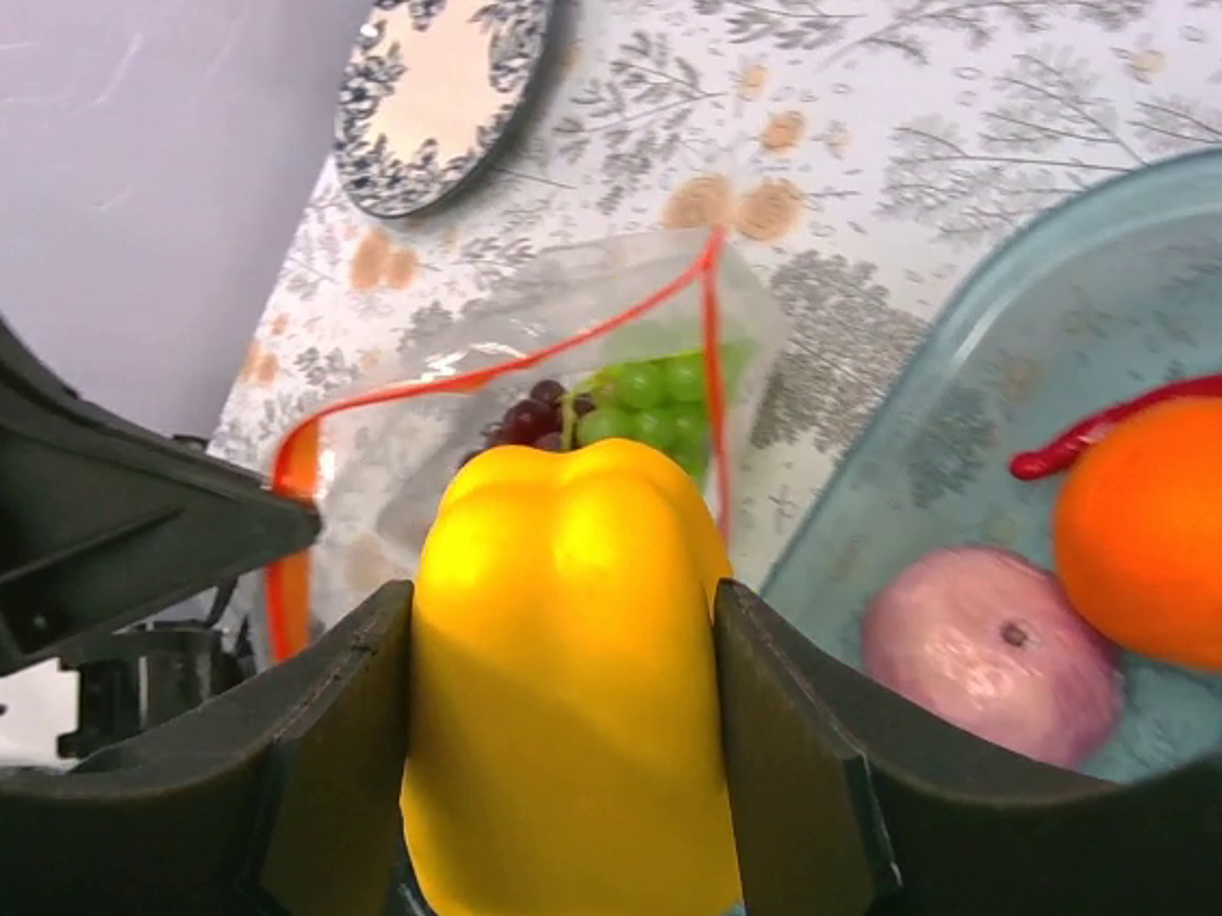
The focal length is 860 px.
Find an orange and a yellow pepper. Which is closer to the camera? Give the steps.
Orange: pixel (1164, 515), depth ≈ 21.9 cm
Yellow pepper: pixel (565, 782), depth ≈ 12.6 cm
Comparison: 12.6 < 21.9
Closer to the camera: yellow pepper
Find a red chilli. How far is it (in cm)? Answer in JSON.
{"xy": [1051, 456], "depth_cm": 28.3}
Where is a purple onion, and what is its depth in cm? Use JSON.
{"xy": [975, 634], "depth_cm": 25.2}
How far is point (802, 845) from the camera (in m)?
0.093
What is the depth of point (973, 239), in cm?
33.4
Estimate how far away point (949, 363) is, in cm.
25.8
